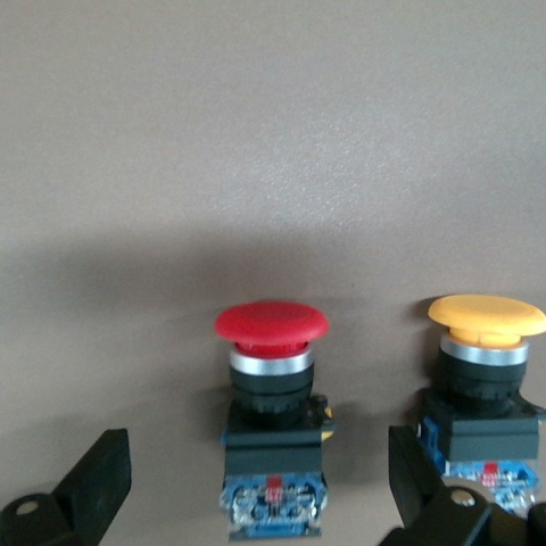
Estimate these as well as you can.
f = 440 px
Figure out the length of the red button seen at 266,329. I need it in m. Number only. 0.037
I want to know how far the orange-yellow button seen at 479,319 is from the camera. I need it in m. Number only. 0.145
